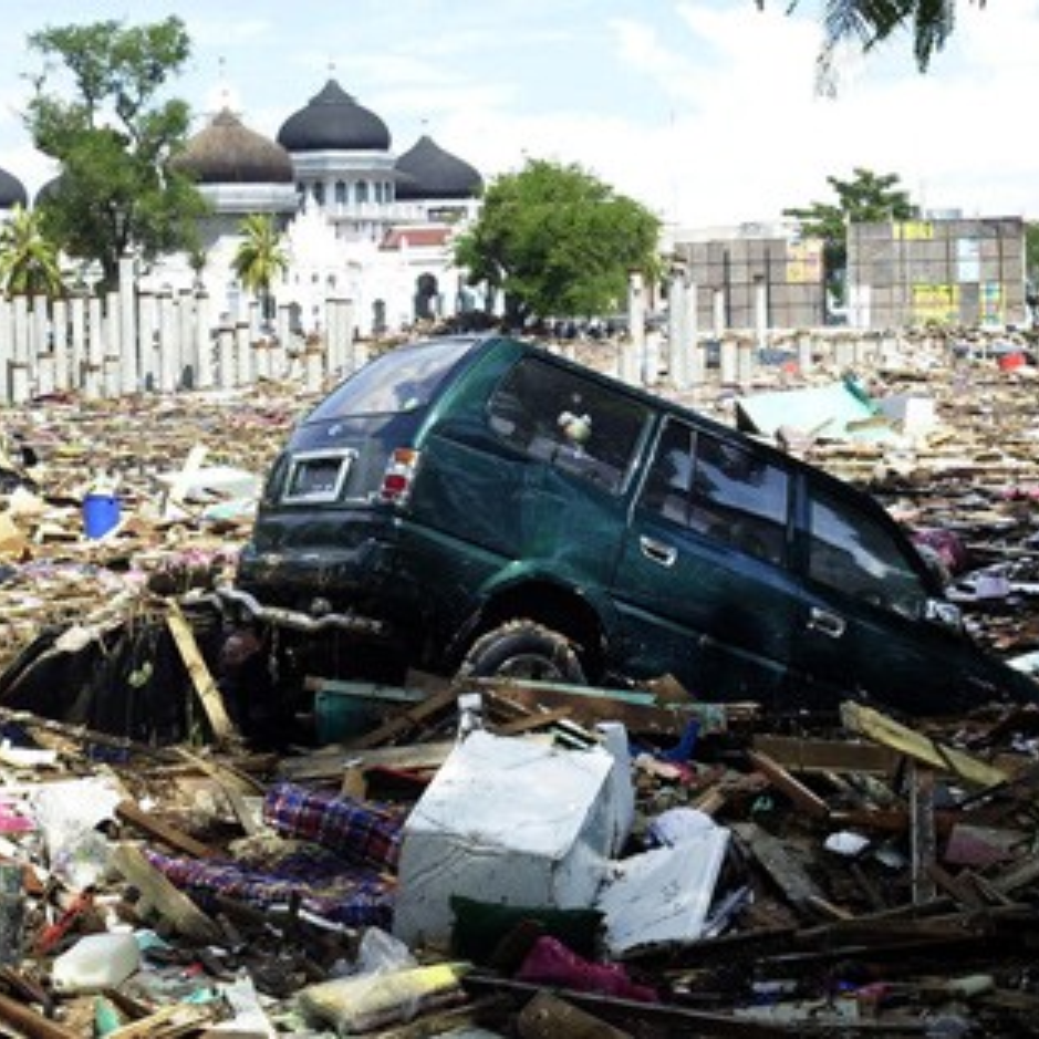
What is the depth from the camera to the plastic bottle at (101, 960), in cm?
619.7
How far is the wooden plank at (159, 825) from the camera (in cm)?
752.5
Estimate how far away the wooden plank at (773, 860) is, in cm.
678.9
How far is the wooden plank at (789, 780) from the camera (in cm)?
737.5
